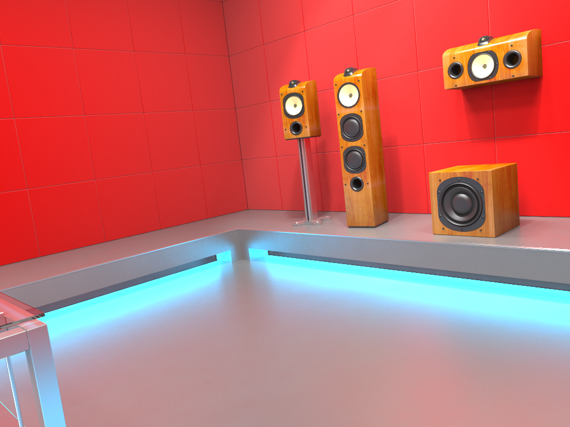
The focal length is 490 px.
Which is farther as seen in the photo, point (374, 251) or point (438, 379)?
point (374, 251)

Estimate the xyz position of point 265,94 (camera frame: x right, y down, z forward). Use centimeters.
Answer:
(-18, -109, 450)

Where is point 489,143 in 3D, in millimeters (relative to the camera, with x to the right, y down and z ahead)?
(1304, -445, 3146)

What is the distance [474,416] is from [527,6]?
95.2 inches

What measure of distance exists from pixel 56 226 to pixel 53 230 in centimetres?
4

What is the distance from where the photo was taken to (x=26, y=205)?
3517mm

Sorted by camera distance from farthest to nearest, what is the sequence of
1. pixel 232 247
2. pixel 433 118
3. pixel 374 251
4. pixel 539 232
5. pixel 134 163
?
pixel 134 163, pixel 232 247, pixel 433 118, pixel 374 251, pixel 539 232

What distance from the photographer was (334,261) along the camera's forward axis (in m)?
3.47

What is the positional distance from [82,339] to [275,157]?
253 centimetres

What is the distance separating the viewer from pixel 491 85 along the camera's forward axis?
307 cm

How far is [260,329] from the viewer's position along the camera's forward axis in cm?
237

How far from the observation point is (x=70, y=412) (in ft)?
5.82

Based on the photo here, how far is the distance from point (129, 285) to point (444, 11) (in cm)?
279

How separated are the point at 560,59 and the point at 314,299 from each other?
1.93 meters

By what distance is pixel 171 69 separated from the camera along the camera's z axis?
170 inches

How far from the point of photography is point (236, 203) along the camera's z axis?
191 inches

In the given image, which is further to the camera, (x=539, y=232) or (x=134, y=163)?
(x=134, y=163)

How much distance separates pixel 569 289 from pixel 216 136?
324cm

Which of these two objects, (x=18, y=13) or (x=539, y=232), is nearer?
(x=539, y=232)

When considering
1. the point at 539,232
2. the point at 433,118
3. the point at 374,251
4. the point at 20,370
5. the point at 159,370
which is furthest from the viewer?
the point at 433,118

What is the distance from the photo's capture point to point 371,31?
3.61 m

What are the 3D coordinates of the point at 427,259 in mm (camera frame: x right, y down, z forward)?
(784, 255, 2709)

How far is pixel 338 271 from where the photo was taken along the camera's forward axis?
128 inches
